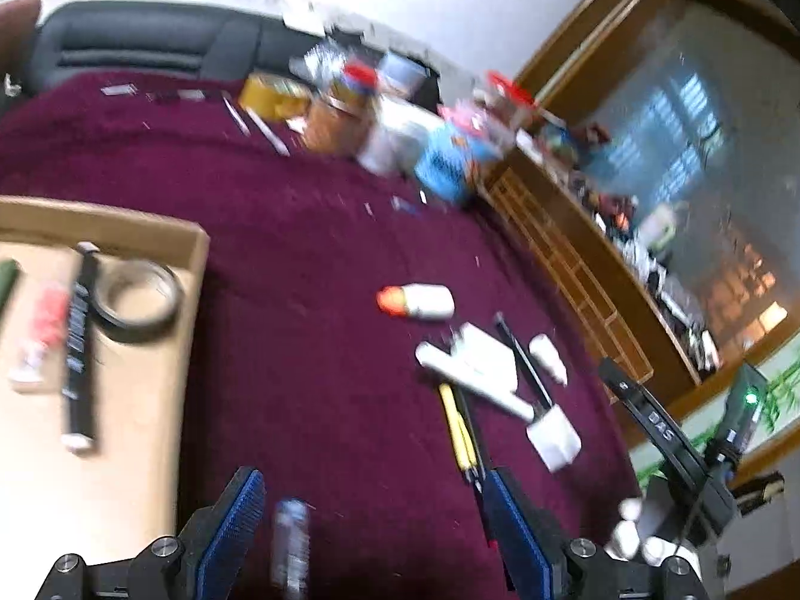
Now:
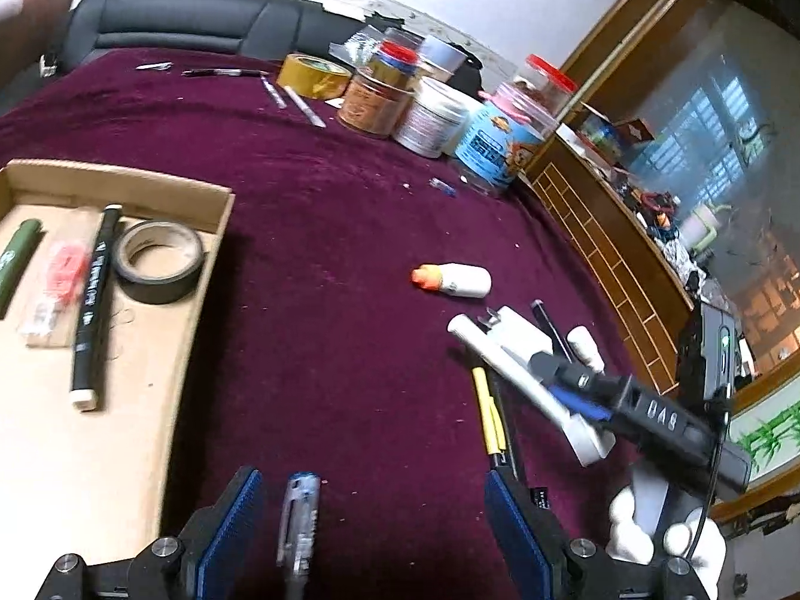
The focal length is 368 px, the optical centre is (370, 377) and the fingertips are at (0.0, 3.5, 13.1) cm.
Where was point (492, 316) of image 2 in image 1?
[455, 335]
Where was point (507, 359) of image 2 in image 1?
[473, 375]
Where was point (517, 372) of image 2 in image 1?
[482, 386]
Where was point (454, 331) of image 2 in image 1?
[422, 357]
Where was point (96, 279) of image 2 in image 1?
[79, 323]
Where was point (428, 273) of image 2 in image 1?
[394, 299]
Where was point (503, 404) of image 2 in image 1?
[471, 418]
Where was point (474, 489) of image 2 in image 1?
[448, 502]
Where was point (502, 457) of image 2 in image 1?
[474, 471]
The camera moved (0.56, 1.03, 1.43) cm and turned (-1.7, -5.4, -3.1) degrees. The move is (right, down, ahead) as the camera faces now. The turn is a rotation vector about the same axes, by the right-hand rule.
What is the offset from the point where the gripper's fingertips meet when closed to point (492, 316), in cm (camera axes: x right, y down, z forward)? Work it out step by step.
Match in image 1: (455, 335)
Lens distortion: too large to triangulate
Depth by eye ≈ 29.9 cm
Right of the camera ≈ 10.5 cm
Down from the camera ≈ -5.2 cm
Offset = (right, down, depth) - fingertips = (10.5, -5.2, 29.9) - (0.0, 3.5, 13.1) = (10.5, -8.7, 16.8) cm
Between the fingers? no
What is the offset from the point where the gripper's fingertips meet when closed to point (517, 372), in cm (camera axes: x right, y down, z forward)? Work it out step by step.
Match in image 1: (482, 386)
Lens distortion: too large to triangulate
Depth by eye ≈ 25.8 cm
Right of the camera ≈ 10.9 cm
Down from the camera ≈ -0.4 cm
Offset = (right, down, depth) - fingertips = (10.9, -0.4, 25.8) - (0.0, 3.5, 13.1) = (10.9, -3.9, 12.7) cm
Between the fingers? no
